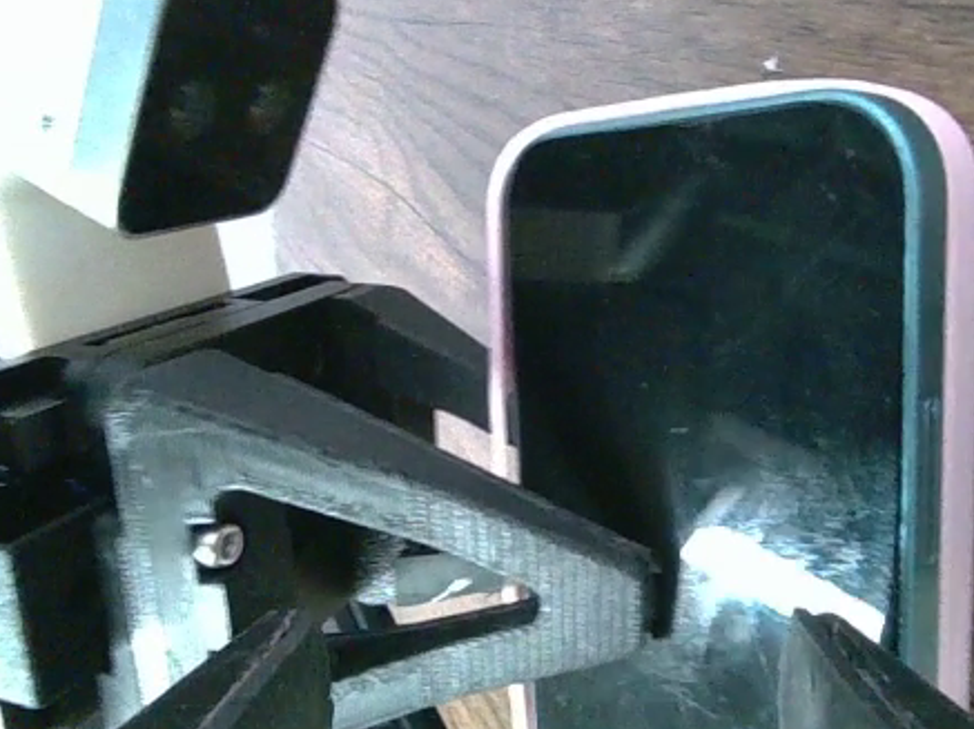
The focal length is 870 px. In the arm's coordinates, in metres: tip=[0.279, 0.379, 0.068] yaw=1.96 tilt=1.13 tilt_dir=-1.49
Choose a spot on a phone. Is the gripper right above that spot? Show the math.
Phone: at (736, 270)
Where the gripper would land: (782, 605)
Gap right in the image: about -0.008 m
Gap up in the image: about 0.041 m
Image right, in the arm's axes = (cos(yaw), sin(yaw)) = (cos(1.96), sin(1.96)) = (-0.379, 0.925)
Image up, in the arm's axes = (-sin(yaw), cos(yaw)) = (-0.925, -0.379)
Move = gap right * image right + gap up * image up = -0.008 * (-0.379, 0.925) + 0.041 * (-0.925, -0.379) = (-0.035, -0.023) m
New position = tip + move = (0.279, 0.379) + (-0.035, -0.023) = (0.244, 0.356) m
Length of the move = sqrt((-0.035)^2 + (-0.023)^2) = 0.042 m
Lined up (within 0.02 m)? 0.042 >= 0.02, so no
